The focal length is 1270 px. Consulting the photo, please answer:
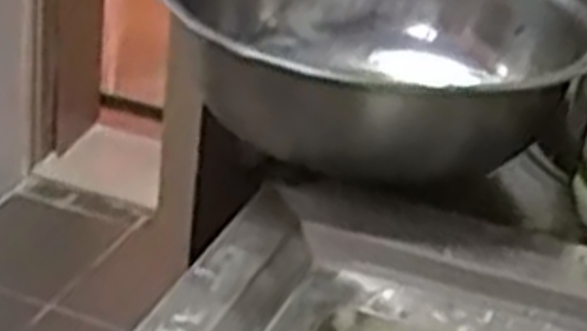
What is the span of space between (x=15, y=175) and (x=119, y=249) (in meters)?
0.255

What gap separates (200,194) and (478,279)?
2.301 feet

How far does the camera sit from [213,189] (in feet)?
4.987

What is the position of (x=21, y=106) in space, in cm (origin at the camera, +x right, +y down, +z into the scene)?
(-52.5, -11.4, 248.6)

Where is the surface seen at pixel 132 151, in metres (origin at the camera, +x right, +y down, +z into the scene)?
(-0.313, -0.027, 2.499)

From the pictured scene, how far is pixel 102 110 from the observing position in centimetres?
260.2

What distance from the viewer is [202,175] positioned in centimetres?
152.7

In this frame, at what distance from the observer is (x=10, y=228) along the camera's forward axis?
7.858ft

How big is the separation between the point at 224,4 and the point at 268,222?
0.732ft

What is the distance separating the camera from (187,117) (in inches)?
60.49

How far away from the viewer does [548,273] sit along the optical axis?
0.872 meters

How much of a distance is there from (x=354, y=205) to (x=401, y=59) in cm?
23.8

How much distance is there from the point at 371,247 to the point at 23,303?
1.370 m

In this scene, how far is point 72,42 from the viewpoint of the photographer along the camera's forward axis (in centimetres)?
250.8

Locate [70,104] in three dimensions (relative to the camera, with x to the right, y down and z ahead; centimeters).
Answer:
(-43.5, -11.9, 251.1)

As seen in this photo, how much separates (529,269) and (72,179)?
1.691 meters

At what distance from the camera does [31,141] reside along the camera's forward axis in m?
2.456

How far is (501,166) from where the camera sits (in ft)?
3.517
